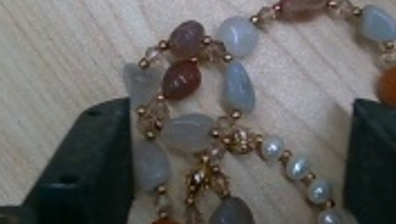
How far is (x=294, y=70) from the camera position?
11.0 centimetres

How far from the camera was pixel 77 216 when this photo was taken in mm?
68

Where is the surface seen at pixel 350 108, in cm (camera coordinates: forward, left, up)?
(11.0, -3.4, 0.1)

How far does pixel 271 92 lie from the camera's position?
11.0 centimetres

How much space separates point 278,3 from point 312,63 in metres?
0.016

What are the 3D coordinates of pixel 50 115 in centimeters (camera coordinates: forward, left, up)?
(11.0, 3.3, -0.1)

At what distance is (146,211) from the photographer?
10.9 cm

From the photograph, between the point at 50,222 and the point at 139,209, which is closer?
the point at 50,222

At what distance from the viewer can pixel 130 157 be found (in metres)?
0.108

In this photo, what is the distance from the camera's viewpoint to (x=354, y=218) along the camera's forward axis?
103mm

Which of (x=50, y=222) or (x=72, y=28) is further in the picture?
(x=72, y=28)

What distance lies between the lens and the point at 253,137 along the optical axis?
0.109 metres

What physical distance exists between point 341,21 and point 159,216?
0.198ft

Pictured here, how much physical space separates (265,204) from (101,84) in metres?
0.046

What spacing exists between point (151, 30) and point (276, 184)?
4.5 centimetres

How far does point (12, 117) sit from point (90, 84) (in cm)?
1.9

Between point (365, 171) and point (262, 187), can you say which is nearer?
point (365, 171)

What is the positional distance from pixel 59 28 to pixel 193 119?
37 mm

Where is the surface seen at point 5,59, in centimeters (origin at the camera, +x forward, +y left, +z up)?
(11.1, 4.4, 1.2)

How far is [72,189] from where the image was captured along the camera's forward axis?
0.219ft

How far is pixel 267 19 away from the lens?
0.364 ft
